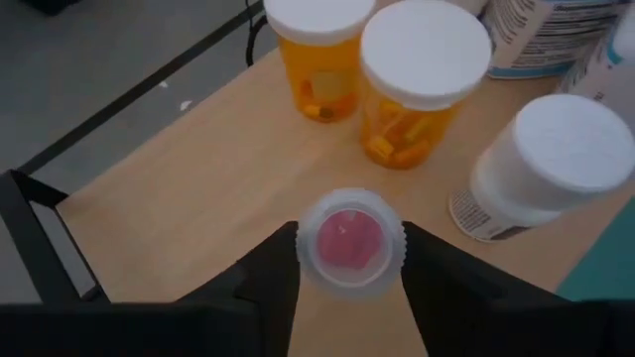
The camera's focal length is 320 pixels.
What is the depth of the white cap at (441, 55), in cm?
10.4
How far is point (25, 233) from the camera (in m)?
0.13
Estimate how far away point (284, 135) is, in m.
0.17
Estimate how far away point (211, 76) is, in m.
1.44
